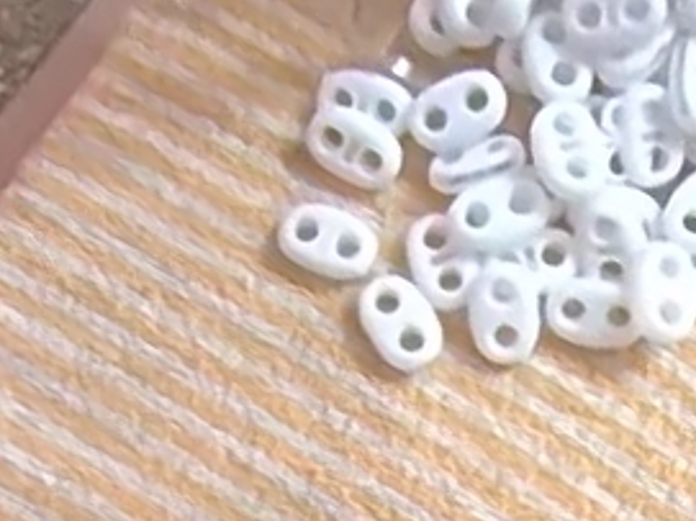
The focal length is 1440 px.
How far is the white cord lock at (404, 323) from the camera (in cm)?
32.4
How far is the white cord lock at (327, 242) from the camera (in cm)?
32.8
